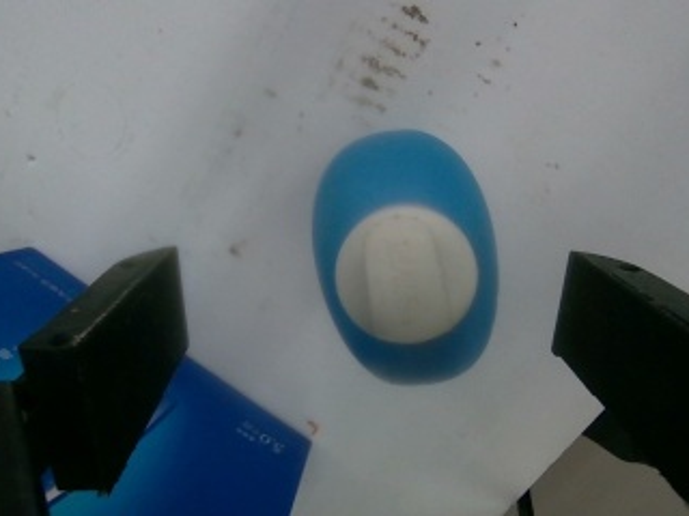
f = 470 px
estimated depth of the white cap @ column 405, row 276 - 10.2 cm.
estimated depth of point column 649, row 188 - 27.6 cm.
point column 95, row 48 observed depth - 28.8 cm.
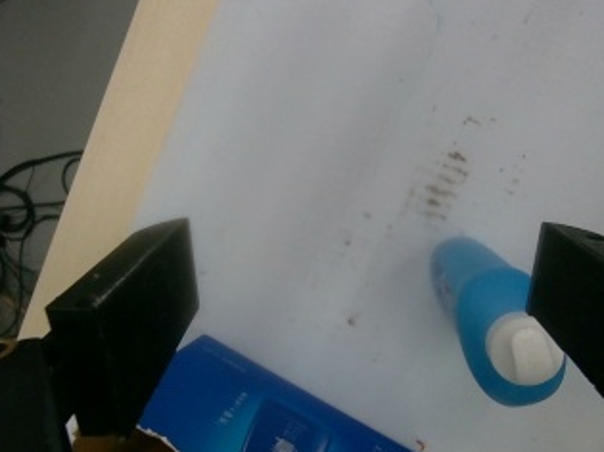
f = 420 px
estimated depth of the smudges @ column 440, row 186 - 36.9 cm.
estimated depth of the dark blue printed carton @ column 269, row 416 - 34.4 cm.
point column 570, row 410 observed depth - 35.9 cm.
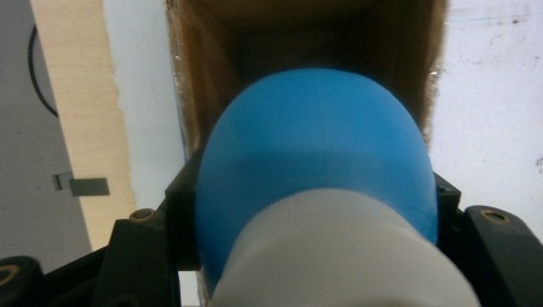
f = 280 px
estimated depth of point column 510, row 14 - 24.3 cm.
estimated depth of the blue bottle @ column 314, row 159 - 7.5 cm.
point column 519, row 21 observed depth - 24.3 cm.
